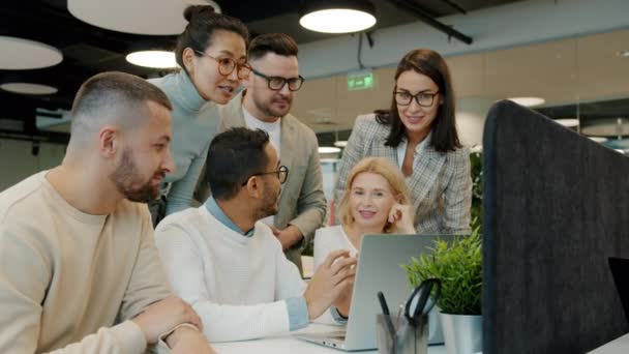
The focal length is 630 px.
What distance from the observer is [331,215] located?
3439 millimetres

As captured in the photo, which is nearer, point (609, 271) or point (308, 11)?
point (609, 271)

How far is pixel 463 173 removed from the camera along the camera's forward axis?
2.54 m

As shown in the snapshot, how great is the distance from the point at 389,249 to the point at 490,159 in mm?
540

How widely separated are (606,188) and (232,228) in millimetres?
1033

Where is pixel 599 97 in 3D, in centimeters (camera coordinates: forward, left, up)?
(618, -280, 78)

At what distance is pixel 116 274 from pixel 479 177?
3.57 m

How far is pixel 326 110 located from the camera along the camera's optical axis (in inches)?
316

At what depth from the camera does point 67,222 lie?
1.34 meters

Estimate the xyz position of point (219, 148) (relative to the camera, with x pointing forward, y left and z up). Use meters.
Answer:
(2.00, 0.30, 0.09)

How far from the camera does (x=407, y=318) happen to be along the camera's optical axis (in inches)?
42.4

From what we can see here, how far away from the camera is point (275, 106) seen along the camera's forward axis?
2.60m

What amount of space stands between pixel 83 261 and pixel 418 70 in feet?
5.02

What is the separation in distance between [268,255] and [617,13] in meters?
5.27

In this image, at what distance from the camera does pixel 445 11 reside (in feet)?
22.2

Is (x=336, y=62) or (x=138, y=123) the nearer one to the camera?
(x=138, y=123)

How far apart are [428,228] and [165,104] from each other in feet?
4.48

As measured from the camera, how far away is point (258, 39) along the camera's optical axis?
8.73ft

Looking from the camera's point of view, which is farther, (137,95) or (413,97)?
(413,97)

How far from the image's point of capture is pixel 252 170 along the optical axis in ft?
6.46

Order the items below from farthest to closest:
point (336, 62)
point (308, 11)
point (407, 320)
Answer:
point (336, 62), point (308, 11), point (407, 320)

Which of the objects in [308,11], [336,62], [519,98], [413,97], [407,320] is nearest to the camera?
[407,320]

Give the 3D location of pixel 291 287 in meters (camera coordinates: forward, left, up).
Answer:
(2.01, 0.07, -0.35)
